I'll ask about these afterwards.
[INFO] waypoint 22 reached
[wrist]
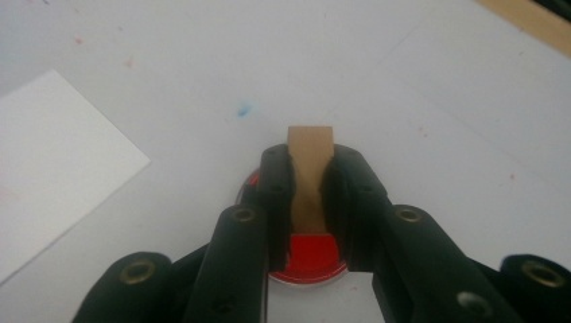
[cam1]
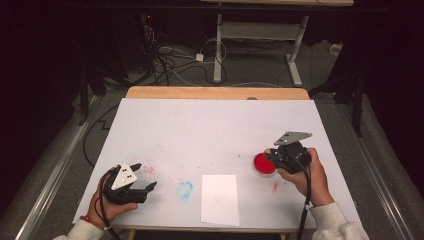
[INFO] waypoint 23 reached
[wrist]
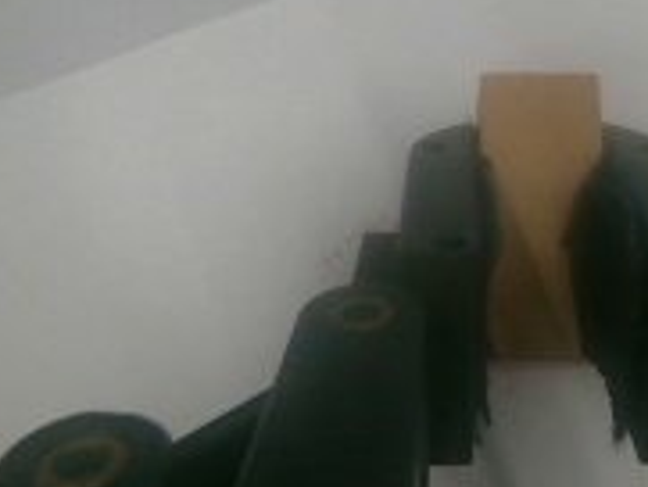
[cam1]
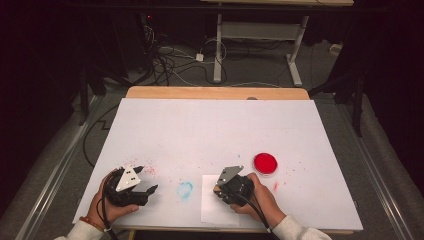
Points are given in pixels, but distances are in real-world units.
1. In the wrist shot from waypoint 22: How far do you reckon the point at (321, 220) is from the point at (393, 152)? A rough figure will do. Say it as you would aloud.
one hundred thirty-eight millimetres
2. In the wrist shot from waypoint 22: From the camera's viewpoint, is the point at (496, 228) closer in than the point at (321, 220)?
no
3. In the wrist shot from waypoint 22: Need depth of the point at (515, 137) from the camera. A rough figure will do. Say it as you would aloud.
two hundred thirty-four millimetres
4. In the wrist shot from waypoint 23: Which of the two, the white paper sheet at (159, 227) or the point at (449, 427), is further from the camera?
the white paper sheet at (159, 227)
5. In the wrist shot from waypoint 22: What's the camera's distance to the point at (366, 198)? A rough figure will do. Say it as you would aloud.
seventy-nine millimetres
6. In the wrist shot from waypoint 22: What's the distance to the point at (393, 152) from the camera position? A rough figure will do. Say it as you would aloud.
two hundred fourteen millimetres
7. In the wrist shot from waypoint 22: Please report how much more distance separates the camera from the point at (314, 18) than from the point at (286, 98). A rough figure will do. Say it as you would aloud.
forty-one millimetres
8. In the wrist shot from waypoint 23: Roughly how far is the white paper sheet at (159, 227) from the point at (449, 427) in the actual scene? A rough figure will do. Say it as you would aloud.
fifty-seven millimetres
